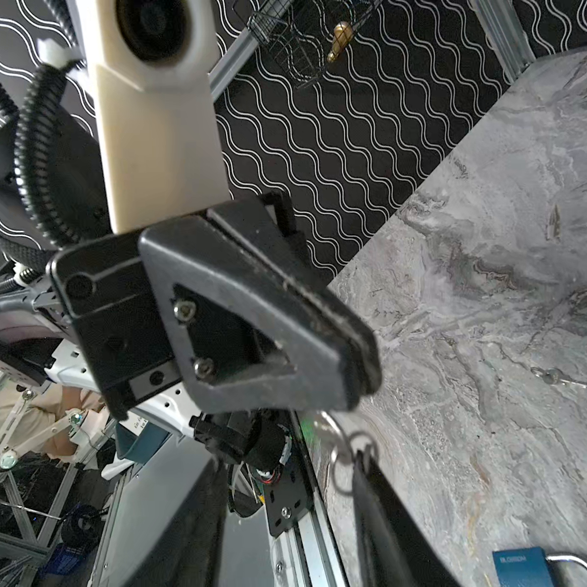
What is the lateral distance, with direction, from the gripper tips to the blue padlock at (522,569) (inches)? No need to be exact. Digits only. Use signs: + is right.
+7
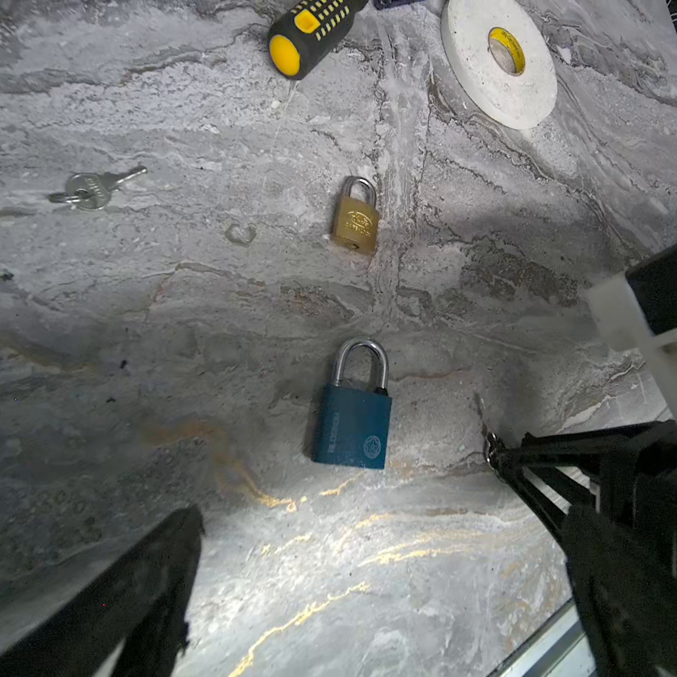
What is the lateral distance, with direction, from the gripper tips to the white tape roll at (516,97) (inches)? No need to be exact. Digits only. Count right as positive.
+4
